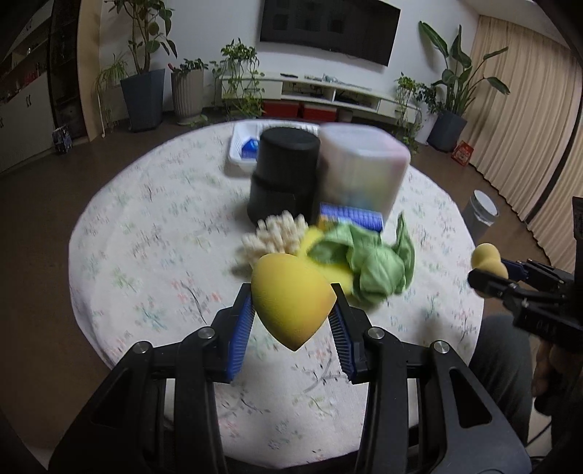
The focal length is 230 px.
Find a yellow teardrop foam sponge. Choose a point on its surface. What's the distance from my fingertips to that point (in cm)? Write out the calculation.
Where the fingertips would meet: at (289, 291), depth ≈ 13.1 cm
Yellow teardrop foam sponge: at (292, 303), depth ≈ 9.2 cm
Ahead = object depth - fingertip depth = 9.2 - 13.1 = -3.9 cm
Right of the fingertips ≈ 0.1 cm
Down from the fingertips ≈ -0.5 cm
Straight-line distance = √(ahead² + right² + down²) = √((-3.9)² + 0.1² + (-0.5)²) = 3.9 cm
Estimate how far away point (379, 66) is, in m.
1.77
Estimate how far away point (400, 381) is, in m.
0.05
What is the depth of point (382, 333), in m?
0.07
